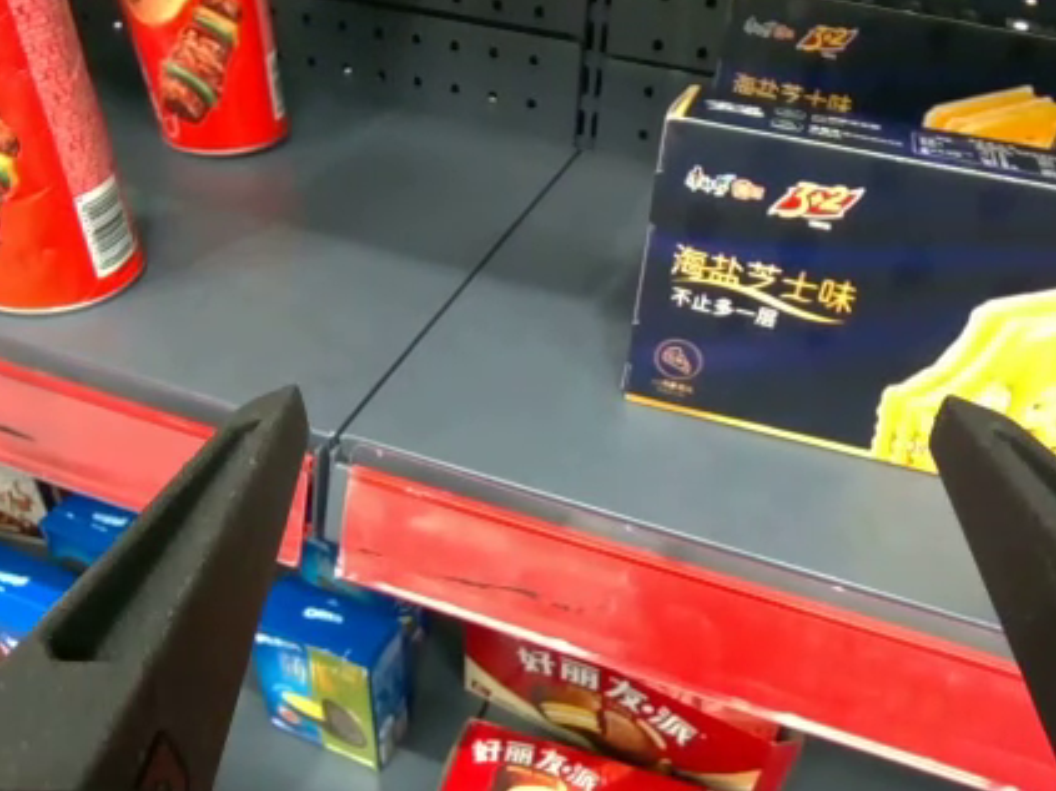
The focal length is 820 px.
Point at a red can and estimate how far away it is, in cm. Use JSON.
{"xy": [203, 31], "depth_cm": 39.3}
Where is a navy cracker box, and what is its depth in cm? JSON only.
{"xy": [897, 268], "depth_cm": 26.2}
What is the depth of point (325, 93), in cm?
51.2
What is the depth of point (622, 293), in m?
0.37
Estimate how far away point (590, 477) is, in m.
0.28
